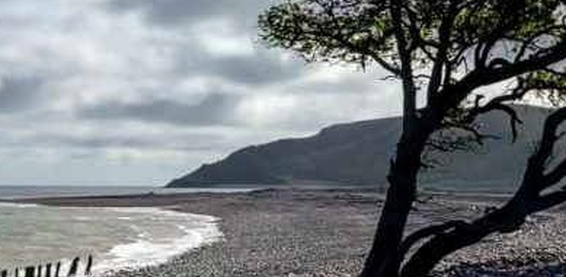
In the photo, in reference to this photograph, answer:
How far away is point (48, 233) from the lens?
74816 mm

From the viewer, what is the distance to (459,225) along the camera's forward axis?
20128 mm

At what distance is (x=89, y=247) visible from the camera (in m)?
62.0

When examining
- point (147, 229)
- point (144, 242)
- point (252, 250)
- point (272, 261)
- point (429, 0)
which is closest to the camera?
point (429, 0)

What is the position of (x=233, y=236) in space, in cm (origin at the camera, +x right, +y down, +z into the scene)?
(-382, 760, 6440)

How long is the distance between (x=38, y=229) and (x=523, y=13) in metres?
68.2

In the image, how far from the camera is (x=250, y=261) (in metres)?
43.6

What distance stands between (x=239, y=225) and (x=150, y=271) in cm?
3665

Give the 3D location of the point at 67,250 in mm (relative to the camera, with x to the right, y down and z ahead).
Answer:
(-15425, 7935, 59716)

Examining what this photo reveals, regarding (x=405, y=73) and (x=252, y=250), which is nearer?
(x=405, y=73)

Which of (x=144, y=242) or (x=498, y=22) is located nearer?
(x=498, y=22)

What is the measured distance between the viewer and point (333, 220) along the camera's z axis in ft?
255

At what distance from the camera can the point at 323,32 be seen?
72.3 feet

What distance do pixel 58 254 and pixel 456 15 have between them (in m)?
42.5

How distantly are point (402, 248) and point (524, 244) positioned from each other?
2035cm

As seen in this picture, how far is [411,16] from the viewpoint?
20264mm

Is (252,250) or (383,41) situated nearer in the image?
(383,41)

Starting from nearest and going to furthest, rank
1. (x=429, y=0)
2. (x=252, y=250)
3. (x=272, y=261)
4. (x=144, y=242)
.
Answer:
1. (x=429, y=0)
2. (x=272, y=261)
3. (x=252, y=250)
4. (x=144, y=242)

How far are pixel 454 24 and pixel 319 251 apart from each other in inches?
1063

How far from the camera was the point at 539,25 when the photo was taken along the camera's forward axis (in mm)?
20702

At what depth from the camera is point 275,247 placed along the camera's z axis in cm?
5236

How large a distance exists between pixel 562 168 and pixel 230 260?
92.9 ft

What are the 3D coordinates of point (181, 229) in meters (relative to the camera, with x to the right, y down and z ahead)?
(-9.41, 8.38, 76.76)
